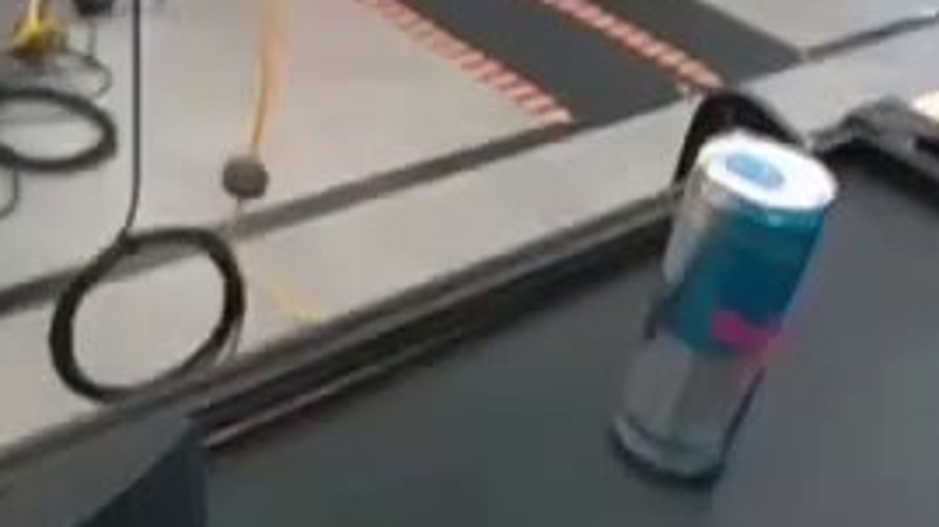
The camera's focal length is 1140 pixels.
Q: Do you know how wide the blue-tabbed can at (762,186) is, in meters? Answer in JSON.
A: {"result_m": 0.048}
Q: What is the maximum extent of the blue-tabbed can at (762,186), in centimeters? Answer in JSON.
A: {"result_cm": 14.5}
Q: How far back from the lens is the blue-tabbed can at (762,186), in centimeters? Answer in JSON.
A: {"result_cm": 41.3}
